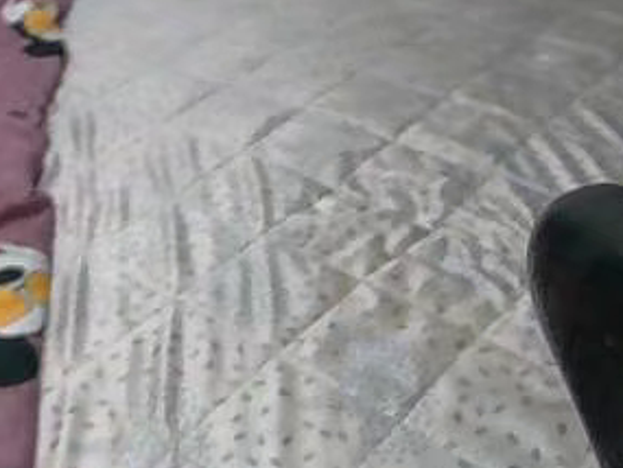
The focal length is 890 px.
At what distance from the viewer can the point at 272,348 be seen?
0.608 metres

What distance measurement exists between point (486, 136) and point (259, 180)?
21.5 centimetres

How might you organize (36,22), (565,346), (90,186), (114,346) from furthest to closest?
(36,22), (90,186), (114,346), (565,346)

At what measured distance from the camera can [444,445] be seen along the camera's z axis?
55.0 centimetres

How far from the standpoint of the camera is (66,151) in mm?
794

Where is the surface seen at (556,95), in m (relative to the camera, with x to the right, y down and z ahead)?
(0.233, -0.135, 0.893)

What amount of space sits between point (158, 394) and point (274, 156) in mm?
287

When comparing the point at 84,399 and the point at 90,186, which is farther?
the point at 90,186

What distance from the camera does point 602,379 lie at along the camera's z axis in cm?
9.2

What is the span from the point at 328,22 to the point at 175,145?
30.1 cm

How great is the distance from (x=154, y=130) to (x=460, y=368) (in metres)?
0.381

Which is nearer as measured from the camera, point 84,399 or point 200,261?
point 84,399

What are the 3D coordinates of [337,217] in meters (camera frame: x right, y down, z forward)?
(0.018, -0.013, 0.724)

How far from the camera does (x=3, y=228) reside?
670mm

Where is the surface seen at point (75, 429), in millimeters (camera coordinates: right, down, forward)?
(-148, 122, 549)

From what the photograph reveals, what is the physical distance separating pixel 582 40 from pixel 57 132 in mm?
564

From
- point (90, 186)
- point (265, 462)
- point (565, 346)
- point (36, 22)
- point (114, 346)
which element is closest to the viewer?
point (565, 346)

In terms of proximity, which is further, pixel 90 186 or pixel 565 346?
pixel 90 186

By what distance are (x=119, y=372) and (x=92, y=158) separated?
26.8 cm

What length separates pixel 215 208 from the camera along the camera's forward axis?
2.400 ft

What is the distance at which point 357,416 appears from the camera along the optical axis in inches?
22.23

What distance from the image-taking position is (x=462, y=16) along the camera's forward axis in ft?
3.403

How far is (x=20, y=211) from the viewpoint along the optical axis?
2.259 ft
